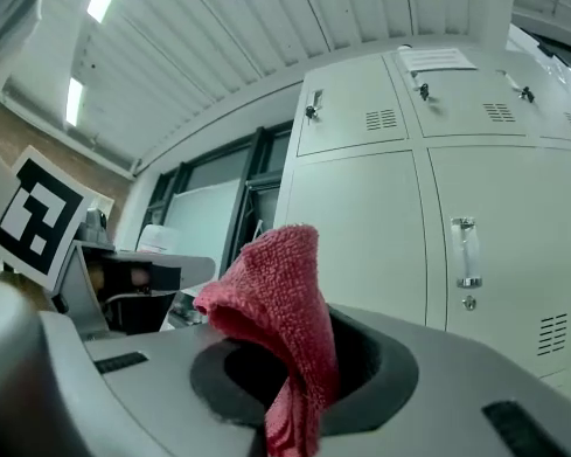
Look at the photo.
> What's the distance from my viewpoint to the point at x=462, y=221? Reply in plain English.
Depth: 19.4 centimetres.
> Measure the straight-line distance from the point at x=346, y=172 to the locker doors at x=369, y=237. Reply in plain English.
Approximately 14.3 centimetres.
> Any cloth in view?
Yep
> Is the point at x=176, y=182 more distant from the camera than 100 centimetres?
Yep
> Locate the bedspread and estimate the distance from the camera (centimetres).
I don't see any bedspread in this image.
